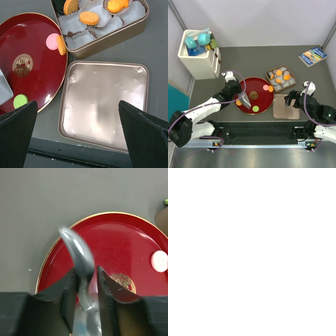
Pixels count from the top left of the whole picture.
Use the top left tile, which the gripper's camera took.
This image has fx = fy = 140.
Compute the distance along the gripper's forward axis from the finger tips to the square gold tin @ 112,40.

Close to 18.7 centimetres.

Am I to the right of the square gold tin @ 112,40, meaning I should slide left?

no

